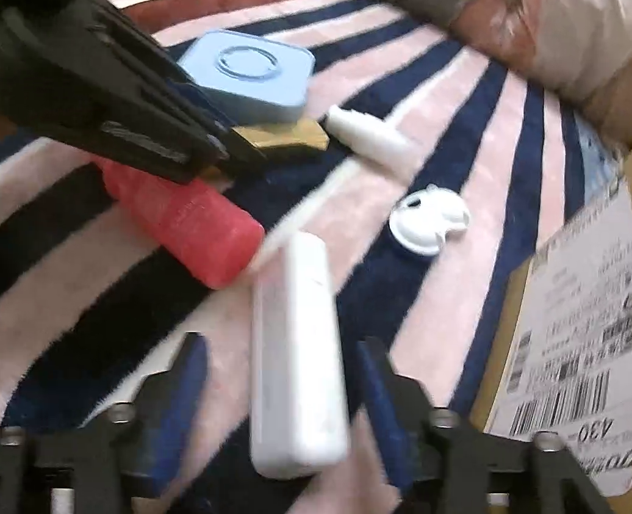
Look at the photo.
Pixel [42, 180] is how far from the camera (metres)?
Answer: 0.152
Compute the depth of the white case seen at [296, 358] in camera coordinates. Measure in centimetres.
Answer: 11.2
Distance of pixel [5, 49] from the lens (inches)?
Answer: 2.1
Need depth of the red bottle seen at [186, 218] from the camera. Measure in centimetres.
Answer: 13.9
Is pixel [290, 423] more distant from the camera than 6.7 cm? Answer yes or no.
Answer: yes
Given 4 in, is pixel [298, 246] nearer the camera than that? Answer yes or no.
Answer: no
